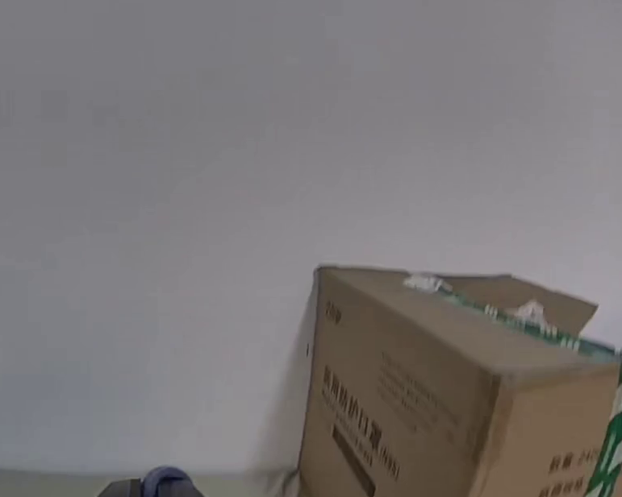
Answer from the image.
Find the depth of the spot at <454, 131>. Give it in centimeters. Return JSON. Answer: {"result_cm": 107.6}
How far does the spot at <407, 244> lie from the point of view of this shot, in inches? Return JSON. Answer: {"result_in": 42.5}
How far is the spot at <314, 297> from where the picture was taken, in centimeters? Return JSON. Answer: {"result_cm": 102.5}
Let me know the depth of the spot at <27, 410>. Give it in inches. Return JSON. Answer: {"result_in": 33.1}
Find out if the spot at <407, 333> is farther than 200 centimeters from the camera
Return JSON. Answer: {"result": false}
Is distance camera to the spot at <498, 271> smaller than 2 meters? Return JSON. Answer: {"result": true}
